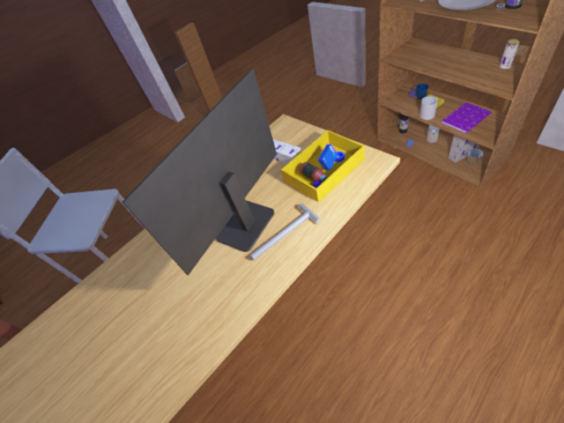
Q1. I need the actual distance from the box at (328, 157) to the bottle at (312, 172), not the on-screen one.
A1. 0.3ft.

Q2. What's the distance from my viewpoint to the point at (208, 320)?
A2. 3.6ft.

Q3. What distance is the hammer at (287, 230) from the camera at?
A3. 4.1ft.

Q4. The bottle at (312, 172) is how far from the camera?
A4. 4.4ft.

Q5. From the camera, how far is the box at (328, 157)?
A5. 4.5ft.

Q6. Which is the closer of the two, the monitor at (211, 181) or the point at (301, 153)?
A6. The monitor at (211, 181).

